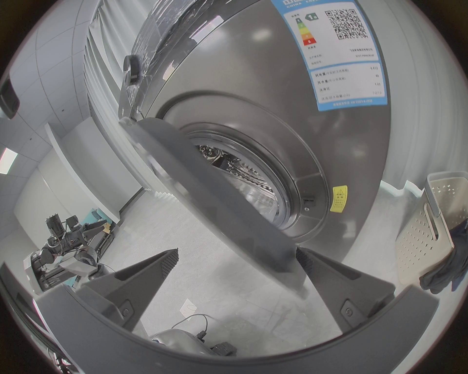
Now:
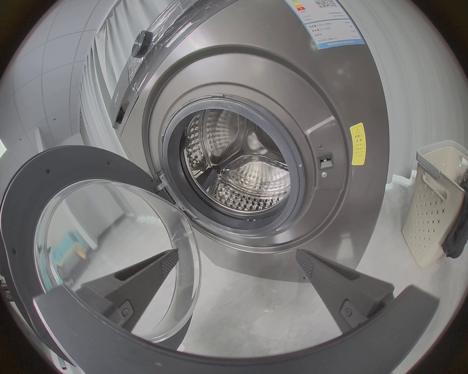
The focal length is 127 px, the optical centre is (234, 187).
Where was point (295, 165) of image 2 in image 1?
[282, 200]
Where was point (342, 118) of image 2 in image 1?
[327, 179]
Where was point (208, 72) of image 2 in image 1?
[204, 111]
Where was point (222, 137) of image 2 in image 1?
hidden
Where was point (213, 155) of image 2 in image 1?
hidden
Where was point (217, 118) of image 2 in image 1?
hidden
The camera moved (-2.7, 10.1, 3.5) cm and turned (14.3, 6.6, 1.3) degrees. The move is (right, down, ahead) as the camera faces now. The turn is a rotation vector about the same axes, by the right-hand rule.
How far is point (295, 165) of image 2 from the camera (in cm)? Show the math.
Match in image 1: (282, 200)
Lens distortion: too large to triangulate
Depth: about 17.0 cm
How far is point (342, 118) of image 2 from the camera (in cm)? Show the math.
Match in image 1: (327, 179)
Lens distortion: too large to triangulate
Depth: about 10.9 cm
